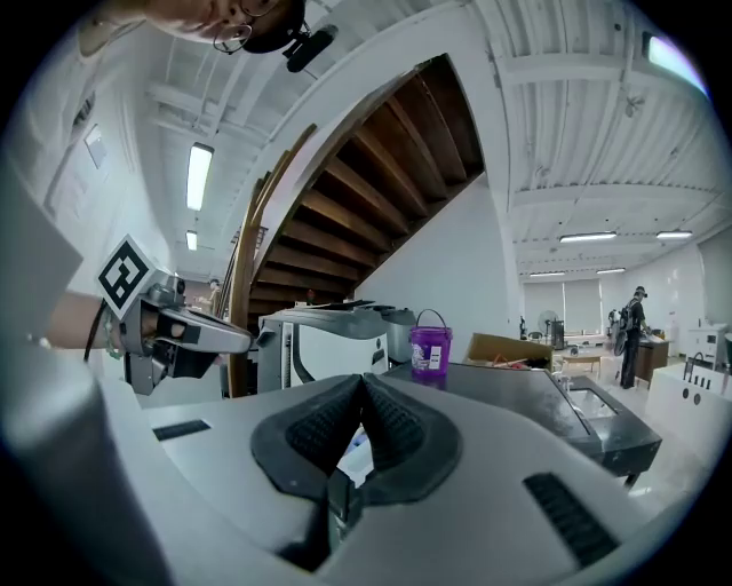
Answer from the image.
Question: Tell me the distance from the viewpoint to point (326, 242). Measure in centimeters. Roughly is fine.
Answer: 152 cm

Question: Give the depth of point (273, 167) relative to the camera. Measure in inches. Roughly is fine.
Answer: 53 in

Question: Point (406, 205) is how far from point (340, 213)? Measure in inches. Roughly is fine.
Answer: 27 in

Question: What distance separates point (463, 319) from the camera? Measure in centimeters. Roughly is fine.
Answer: 149 cm

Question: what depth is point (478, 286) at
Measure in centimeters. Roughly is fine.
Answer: 144 cm

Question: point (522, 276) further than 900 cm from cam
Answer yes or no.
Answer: no

